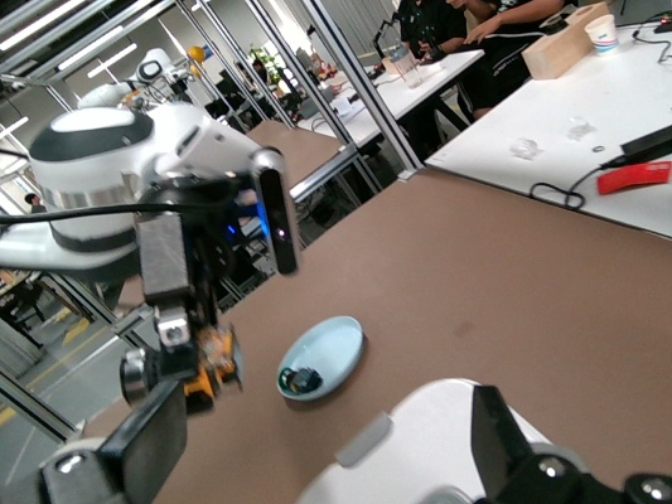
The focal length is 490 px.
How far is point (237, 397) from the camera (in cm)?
96.4
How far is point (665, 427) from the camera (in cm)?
47.5
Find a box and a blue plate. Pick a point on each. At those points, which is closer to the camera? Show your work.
Box: at (552, 54), depth ≈ 132.8 cm
Blue plate: at (330, 348), depth ≈ 89.4 cm
Depths: 89.4 < 132.8
Closer: blue plate
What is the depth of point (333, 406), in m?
0.781
